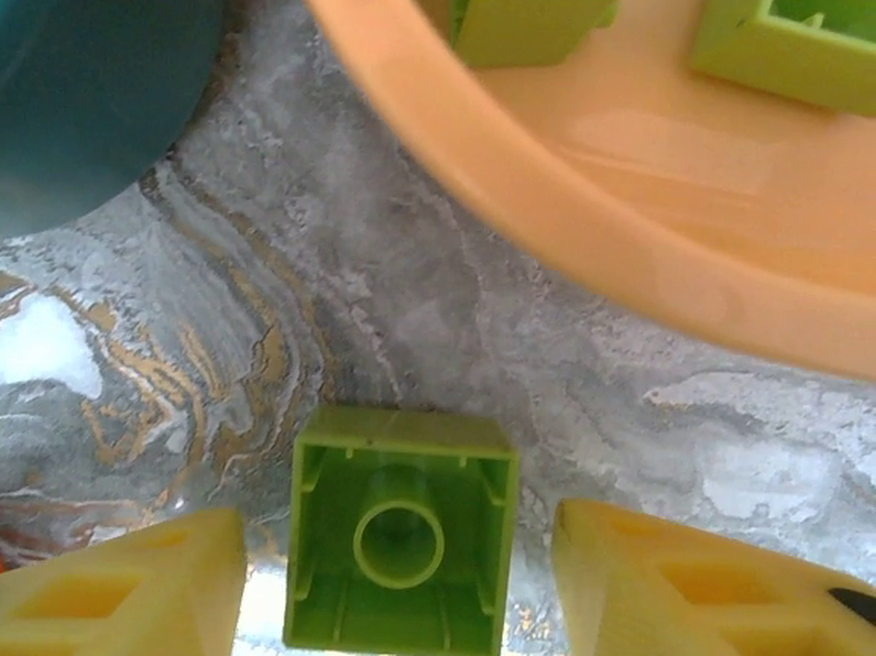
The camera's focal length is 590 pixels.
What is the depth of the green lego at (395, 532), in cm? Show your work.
Physical size ≈ 3.1 cm
Edge pixels: (292, 524), (510, 541)
Size in pixels = √((510 - 292)² + (541 - 524)²) = 219 px
Depth = focal length · physical size / size in pixels = 590 · 3.1 / 219 = 8.4 cm
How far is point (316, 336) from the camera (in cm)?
10.6
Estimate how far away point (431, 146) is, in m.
0.039
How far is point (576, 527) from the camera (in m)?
0.082
